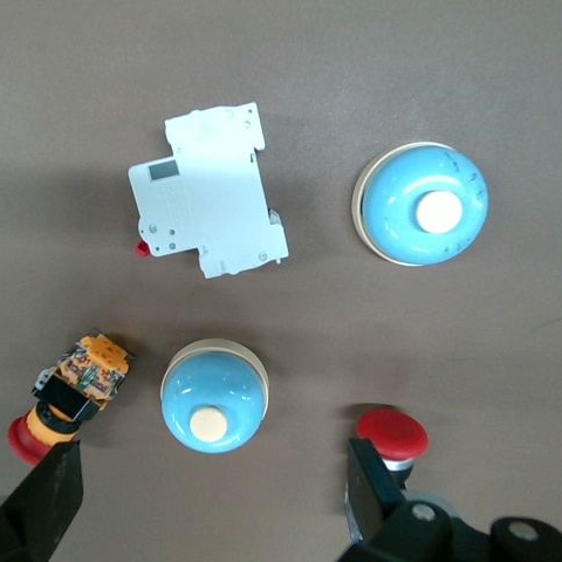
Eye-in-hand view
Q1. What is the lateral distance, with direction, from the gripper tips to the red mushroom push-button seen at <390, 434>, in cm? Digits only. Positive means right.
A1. 9.2

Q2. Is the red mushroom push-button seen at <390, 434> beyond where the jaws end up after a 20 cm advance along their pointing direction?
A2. No.

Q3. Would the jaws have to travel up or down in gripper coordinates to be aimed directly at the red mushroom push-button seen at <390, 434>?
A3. down

